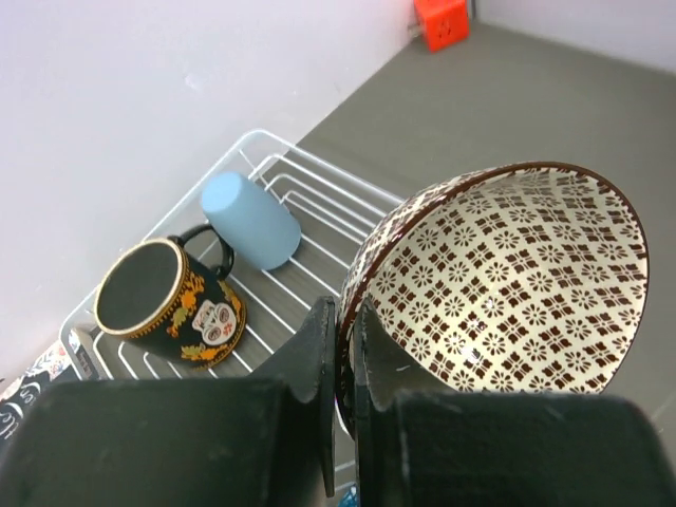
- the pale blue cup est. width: 7 cm
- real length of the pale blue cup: 12 cm
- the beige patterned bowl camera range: 18 cm
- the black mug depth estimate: 37 cm
